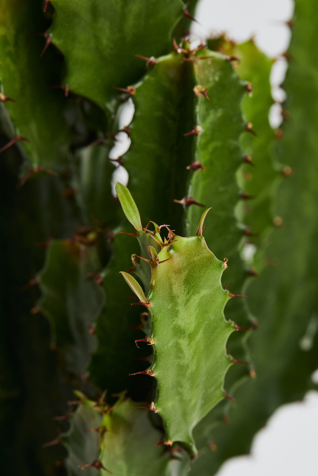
1. Tell me the distance from the viewpoint to the small pointed leaf at pixel (128, 206).
31.1 cm or so.
2. Is the surface at (35, 2) nearer to the camera than the light green cactus tip, or the other way round?
It looks like the light green cactus tip is nearer.
3. Can you estimate how far the light green cactus tip at pixel (184, 327) is from the small pointed leaf at pixel (128, 206)?
roughly 5.6 cm
